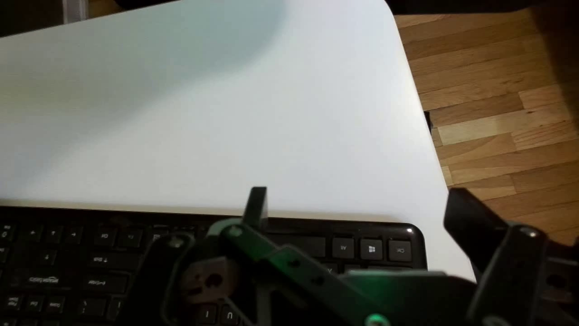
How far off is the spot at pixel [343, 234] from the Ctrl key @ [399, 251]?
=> ~48 millimetres
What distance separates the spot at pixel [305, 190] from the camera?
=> ~314 millimetres
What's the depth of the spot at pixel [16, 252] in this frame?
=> ~299 millimetres
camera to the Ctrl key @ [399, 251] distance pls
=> ~278 millimetres
